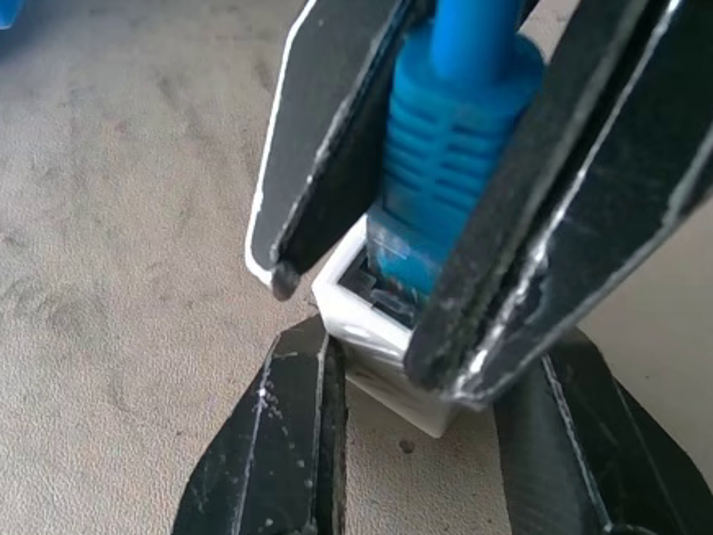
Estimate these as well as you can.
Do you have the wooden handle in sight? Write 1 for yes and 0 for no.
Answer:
0
the surface at (48, 277) vs the surface at (49, 13), which is further away
Answer:
the surface at (49, 13)
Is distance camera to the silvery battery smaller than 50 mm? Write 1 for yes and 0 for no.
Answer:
no silvery battery in this image
What is the depth value of the white coupler?
Answer:
88 mm
Which is at a greater distance from the camera, the surface at (234, 486) or the surface at (355, 323)?
Answer:
the surface at (355, 323)
